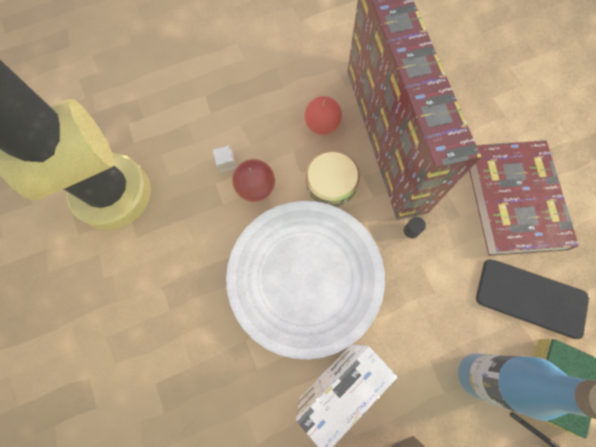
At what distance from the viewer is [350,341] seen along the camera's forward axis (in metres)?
0.511

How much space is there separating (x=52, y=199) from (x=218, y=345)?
0.371 m

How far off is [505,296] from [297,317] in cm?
30.3

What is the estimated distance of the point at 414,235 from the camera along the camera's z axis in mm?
555

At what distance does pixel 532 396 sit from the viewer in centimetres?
35.8

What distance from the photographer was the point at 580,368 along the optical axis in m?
0.478

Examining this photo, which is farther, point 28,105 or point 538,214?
point 538,214

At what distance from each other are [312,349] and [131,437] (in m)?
0.272

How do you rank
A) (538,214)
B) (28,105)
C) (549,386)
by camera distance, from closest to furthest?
(549,386), (28,105), (538,214)

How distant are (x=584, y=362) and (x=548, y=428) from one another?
0.331ft

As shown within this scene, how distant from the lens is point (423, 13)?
0.708 meters

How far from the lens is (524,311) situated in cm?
52.9

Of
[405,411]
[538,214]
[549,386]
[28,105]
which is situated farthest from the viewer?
[538,214]

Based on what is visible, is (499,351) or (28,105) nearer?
(28,105)

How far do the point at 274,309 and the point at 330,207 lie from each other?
17.6 cm

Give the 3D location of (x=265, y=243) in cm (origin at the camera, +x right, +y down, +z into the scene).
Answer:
(-5.0, 3.1, 57.0)

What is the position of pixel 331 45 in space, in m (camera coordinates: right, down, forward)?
(0.064, -0.334, 0.692)

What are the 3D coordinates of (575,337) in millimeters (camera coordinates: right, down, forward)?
(389, 160, 516)

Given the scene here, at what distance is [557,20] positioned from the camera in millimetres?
695

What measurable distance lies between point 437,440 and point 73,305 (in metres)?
0.554

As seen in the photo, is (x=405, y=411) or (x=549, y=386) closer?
(x=549, y=386)

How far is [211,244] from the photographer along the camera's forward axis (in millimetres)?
580

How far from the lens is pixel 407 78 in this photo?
43.9 cm
